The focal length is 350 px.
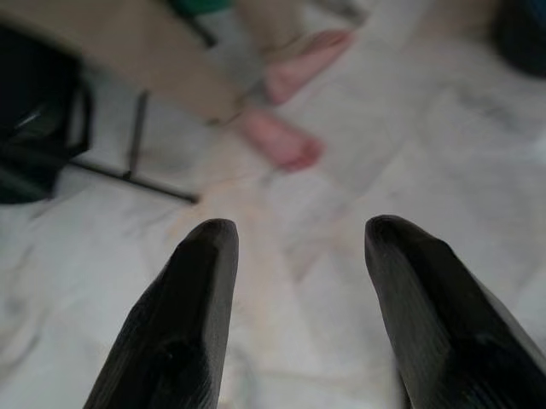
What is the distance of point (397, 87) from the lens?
0.816m

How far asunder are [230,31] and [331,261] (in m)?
0.653

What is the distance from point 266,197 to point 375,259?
0.712 meters

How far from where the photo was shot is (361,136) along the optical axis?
0.804m

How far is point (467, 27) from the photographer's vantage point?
821 mm

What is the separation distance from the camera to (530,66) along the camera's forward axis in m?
0.764

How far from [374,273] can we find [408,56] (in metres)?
0.866

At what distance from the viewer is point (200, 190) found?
33.23 inches

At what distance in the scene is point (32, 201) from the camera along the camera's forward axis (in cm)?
93.8

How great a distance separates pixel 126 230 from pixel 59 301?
0.817ft

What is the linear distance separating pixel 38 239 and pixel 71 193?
0.148 meters

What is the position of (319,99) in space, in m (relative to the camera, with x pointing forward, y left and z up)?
(0.835, -0.107, 0.250)

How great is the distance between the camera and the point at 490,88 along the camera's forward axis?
2.627 feet

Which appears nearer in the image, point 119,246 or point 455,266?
point 455,266

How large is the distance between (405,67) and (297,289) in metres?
0.574

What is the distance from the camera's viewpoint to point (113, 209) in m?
0.881

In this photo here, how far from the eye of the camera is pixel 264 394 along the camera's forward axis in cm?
69.9

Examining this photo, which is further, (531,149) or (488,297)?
(531,149)

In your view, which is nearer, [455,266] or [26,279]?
[455,266]

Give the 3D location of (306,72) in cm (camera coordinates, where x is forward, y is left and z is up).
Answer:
(80.1, -7.4, 30.3)

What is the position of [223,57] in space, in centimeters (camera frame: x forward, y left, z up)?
(91.0, 13.3, 38.3)
